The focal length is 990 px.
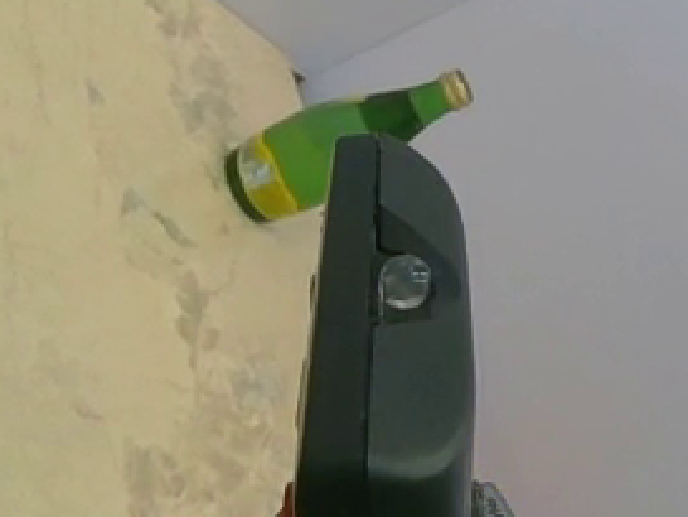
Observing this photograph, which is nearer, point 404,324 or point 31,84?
point 404,324

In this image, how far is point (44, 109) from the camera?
0.57m

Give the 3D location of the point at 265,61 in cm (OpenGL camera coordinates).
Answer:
(-6.8, 17.6, -91.6)

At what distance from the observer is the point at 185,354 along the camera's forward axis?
594mm

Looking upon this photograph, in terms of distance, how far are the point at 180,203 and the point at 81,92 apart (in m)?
0.09

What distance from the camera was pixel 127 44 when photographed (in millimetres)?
689

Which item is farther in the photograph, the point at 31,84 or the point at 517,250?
the point at 517,250

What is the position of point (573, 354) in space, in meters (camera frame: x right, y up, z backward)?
(0.201, -0.084, -0.842)

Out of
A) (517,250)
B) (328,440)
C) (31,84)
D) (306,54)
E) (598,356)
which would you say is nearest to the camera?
(328,440)

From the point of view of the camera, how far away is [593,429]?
82.0 centimetres

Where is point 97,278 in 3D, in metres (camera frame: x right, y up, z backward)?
(-0.131, -0.012, -0.548)

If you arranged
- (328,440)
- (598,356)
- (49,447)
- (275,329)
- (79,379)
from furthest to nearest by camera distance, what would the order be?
(598,356)
(275,329)
(79,379)
(49,447)
(328,440)

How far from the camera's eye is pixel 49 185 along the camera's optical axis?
1.788ft

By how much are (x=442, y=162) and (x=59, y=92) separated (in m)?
0.43

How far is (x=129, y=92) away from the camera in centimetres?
66.6

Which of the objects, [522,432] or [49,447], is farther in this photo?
[522,432]

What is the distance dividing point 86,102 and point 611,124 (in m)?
0.47

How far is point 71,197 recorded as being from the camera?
56.0cm

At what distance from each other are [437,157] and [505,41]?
0.13 meters

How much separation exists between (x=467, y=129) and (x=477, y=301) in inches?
6.58

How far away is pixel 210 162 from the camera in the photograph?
733 millimetres

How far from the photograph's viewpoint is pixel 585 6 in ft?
3.00
